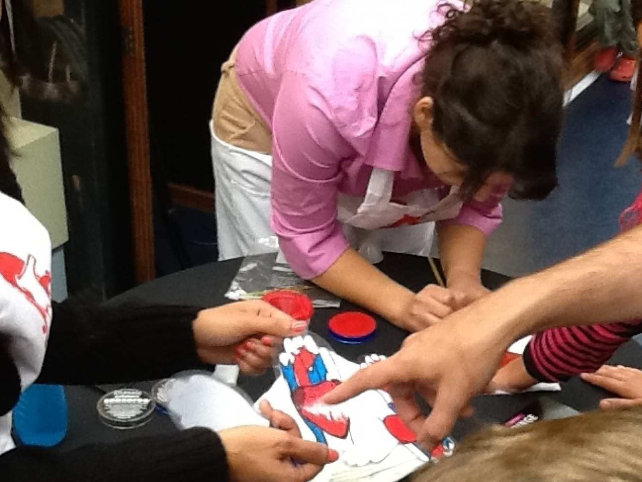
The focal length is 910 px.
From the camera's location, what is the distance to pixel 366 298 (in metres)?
1.23

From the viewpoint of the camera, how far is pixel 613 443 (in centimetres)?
40

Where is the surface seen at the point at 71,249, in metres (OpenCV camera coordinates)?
(-0.58, 0.02, 2.07)

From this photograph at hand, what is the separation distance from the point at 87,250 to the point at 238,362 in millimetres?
1115

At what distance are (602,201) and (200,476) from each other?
2.34 metres

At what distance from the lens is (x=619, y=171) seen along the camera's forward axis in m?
3.08

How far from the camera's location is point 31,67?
882mm

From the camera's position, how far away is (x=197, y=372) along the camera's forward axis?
1053 mm

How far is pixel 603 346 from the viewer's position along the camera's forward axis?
1074mm

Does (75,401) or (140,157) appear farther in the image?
(140,157)

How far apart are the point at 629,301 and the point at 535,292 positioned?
10cm

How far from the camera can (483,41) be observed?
114 cm

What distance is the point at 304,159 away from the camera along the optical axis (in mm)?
1224

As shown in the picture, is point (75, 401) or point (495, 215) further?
point (495, 215)

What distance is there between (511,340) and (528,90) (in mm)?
412

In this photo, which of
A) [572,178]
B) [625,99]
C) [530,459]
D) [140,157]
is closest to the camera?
[530,459]

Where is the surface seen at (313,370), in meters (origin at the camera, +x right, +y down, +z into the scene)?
(-0.01, 0.16, 1.09)

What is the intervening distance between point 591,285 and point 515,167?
1.07 feet

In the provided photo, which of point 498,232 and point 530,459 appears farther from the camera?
point 498,232

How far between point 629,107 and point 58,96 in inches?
93.8

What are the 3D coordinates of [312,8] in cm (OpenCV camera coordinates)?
(-1, -35, 137)

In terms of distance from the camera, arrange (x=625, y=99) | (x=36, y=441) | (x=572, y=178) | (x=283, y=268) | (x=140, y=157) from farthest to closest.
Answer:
(x=625, y=99) → (x=572, y=178) → (x=140, y=157) → (x=283, y=268) → (x=36, y=441)

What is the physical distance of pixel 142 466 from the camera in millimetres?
793
